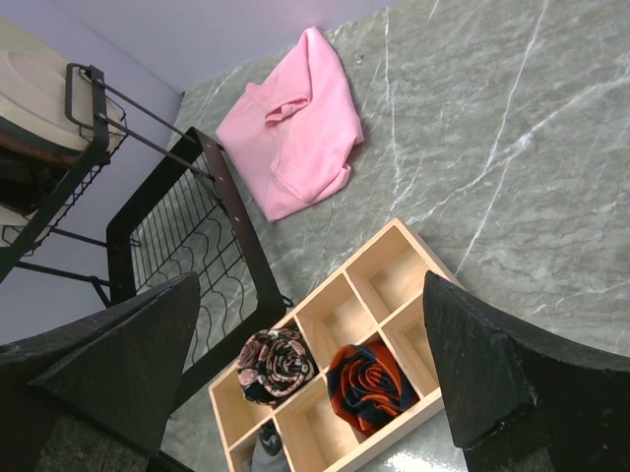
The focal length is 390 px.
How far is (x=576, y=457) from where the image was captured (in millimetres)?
61

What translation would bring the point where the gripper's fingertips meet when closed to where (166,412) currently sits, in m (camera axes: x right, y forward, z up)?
(-0.043, -0.030, -0.037)

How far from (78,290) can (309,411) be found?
490 mm

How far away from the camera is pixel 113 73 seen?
2.746ft

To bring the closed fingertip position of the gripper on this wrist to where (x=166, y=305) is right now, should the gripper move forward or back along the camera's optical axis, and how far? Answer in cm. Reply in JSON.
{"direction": "back", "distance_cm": 3.0}

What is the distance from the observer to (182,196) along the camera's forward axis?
2.385 feet

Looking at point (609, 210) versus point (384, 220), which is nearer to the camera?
point (609, 210)

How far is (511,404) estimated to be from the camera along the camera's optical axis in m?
0.076

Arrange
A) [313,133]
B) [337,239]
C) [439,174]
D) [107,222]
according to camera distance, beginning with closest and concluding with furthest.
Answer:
[439,174], [337,239], [313,133], [107,222]

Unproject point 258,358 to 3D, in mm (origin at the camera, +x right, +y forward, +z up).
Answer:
(-71, 426, -137)

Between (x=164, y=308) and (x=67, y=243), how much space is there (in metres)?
0.666

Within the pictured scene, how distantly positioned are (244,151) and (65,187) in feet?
0.925

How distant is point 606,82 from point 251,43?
596 millimetres

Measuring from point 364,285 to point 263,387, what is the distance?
0.498 ft

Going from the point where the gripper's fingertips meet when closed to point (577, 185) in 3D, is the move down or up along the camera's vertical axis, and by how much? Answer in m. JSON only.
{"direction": "up", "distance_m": 0.063}

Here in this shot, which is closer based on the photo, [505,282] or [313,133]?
[505,282]

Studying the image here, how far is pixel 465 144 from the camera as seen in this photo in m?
0.433

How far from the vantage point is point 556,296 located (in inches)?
13.08

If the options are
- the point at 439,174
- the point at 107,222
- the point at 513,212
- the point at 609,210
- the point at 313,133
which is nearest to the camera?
the point at 609,210

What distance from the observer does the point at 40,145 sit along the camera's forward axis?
40.7 cm

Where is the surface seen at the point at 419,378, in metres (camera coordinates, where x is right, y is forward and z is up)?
(0.086, 0.339, -0.127)

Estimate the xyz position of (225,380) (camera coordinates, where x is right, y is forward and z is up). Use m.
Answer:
(-0.115, 0.460, -0.175)

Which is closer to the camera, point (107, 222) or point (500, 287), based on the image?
point (500, 287)

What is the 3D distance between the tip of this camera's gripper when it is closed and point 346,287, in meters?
0.289

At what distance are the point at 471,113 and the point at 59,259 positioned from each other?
65.5 cm

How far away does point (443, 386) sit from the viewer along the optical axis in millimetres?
121

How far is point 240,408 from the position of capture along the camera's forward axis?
0.463 metres
